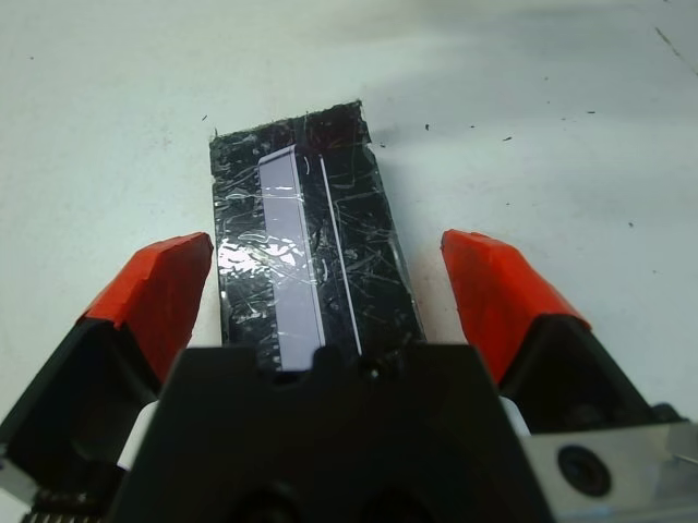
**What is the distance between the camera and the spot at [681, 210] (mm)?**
~113 mm

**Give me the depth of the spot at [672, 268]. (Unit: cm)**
~10.7 cm

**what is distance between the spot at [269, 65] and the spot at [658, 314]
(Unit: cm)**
~18.3 cm

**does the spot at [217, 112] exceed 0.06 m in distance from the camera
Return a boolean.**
True

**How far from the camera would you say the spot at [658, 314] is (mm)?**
~103 mm

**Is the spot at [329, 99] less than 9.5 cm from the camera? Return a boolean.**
False

